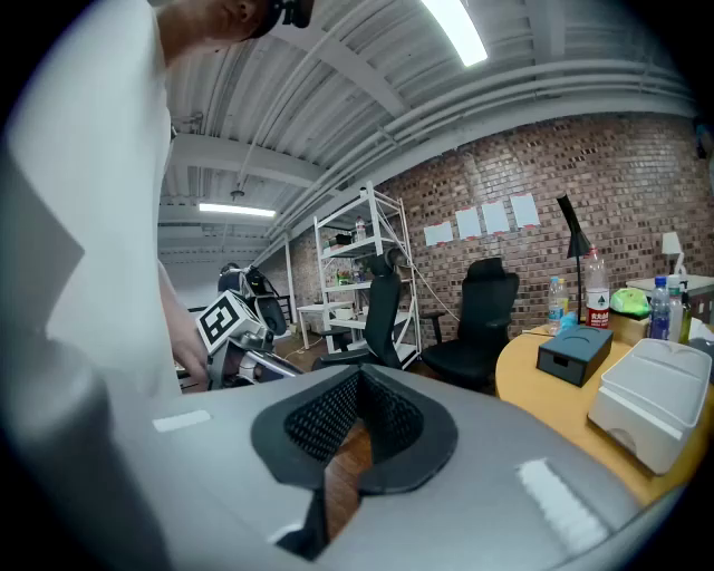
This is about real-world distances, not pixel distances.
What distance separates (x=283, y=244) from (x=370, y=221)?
9.416 feet

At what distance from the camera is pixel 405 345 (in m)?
2.021

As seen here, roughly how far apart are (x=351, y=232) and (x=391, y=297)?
5.635 ft

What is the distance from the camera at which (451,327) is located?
165.8cm

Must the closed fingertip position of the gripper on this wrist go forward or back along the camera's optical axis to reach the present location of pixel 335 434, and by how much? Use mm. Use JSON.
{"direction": "back", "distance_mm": 31}

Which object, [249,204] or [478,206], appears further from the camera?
[249,204]

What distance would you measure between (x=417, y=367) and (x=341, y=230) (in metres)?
2.047

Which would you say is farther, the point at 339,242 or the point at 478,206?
the point at 339,242

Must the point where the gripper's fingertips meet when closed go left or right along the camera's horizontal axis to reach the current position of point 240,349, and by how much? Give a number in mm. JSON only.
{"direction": "left", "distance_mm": 137}

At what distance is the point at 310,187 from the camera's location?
2324 mm

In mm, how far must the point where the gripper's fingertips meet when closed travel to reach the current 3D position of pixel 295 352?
2907

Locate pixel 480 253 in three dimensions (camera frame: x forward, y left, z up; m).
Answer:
(1.407, -1.161, 0.287)

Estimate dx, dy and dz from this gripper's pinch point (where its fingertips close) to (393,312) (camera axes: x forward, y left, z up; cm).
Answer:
(77.3, -18.8, -10.3)

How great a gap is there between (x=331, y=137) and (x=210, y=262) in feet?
15.891

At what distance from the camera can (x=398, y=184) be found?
6.305ft

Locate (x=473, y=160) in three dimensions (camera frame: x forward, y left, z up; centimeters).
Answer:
(128.5, -115.6, 125.2)

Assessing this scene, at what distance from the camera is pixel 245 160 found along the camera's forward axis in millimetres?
1430

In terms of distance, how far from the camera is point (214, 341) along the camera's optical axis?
0.159 metres

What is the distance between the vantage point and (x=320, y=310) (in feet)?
7.250

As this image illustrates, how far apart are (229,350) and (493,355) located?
1333mm

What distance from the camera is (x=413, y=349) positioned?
187.8 centimetres

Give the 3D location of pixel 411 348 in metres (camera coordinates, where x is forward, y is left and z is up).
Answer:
(1.905, -0.622, -0.780)

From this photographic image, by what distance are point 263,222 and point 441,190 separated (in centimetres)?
355.8

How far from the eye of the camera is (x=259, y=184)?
95.13 inches

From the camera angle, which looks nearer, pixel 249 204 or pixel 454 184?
pixel 454 184

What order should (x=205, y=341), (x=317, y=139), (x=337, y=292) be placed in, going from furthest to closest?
(x=337, y=292)
(x=317, y=139)
(x=205, y=341)

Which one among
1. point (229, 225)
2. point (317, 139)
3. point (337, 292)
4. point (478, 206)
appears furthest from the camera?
point (229, 225)
